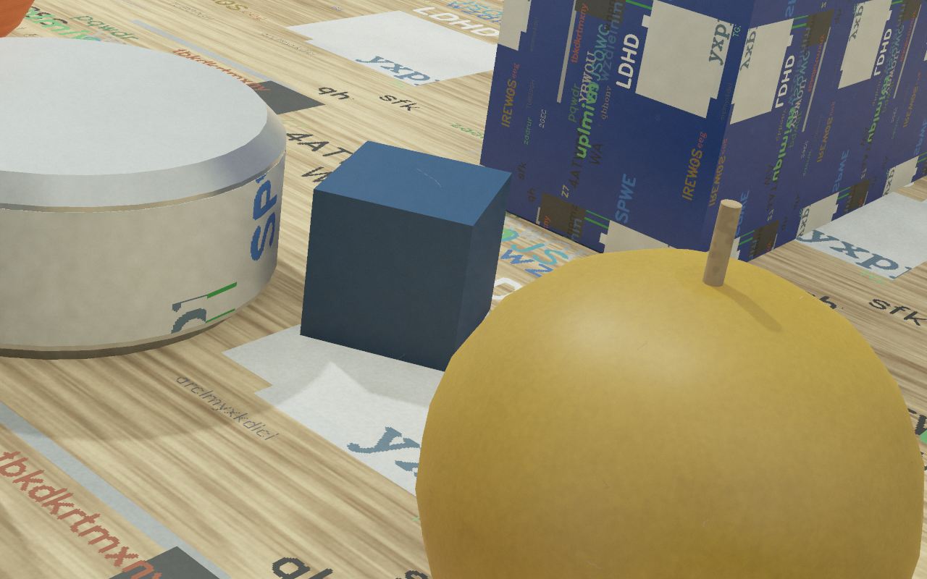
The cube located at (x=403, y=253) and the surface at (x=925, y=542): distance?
10.2 cm
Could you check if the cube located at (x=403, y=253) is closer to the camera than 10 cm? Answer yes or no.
no
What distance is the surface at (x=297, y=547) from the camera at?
19.9 cm
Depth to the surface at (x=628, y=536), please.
14.2 cm
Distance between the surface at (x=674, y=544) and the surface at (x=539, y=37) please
18.5 cm
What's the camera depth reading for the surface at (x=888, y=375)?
16.4 cm
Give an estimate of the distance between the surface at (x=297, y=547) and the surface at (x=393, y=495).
2.1 cm
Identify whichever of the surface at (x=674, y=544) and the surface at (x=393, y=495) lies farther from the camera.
the surface at (x=393, y=495)
